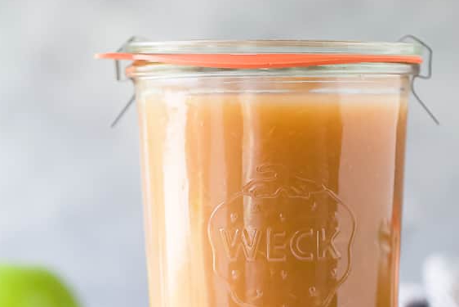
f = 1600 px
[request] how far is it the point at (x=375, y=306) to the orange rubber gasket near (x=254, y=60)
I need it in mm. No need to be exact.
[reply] 96 mm
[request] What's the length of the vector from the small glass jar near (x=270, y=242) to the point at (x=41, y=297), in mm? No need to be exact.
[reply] 240 mm
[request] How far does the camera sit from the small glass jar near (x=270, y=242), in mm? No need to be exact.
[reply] 535 mm
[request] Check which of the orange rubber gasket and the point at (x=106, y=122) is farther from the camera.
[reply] the point at (x=106, y=122)
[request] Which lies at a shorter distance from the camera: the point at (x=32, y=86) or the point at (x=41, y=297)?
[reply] the point at (x=41, y=297)
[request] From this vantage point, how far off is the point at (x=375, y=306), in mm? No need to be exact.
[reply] 553 mm
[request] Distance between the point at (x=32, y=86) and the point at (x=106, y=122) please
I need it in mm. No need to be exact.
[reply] 48 mm
